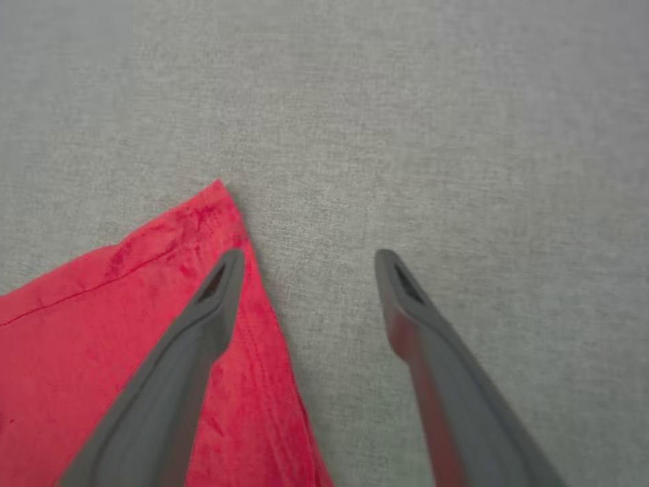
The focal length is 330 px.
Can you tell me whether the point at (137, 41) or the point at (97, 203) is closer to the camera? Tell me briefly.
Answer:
Going with the point at (97, 203).
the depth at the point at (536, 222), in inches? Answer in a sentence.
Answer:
It's roughly 6.2 inches from the lens.
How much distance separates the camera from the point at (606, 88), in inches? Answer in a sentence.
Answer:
The camera is 7.1 inches from the point at (606, 88).
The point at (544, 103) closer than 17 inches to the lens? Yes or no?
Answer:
yes
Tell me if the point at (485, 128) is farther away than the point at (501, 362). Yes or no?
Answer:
yes
